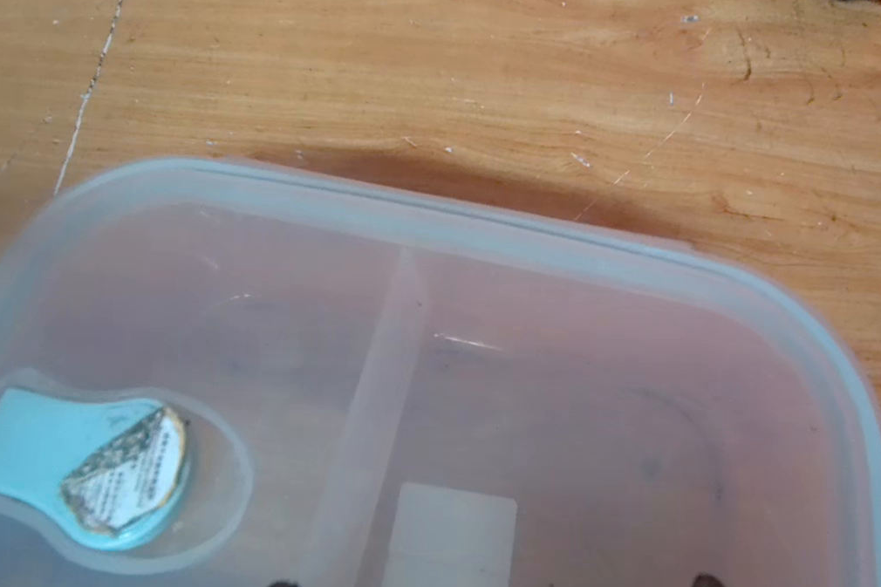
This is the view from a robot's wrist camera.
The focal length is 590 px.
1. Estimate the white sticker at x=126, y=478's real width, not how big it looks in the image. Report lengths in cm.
Something like 2.3 centimetres.
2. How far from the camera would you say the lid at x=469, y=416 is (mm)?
Its depth is about 185 millimetres.
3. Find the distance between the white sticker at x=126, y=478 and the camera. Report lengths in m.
Estimated at 0.169 metres.
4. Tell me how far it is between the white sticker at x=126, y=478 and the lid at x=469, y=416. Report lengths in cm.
I get 10.0 centimetres.
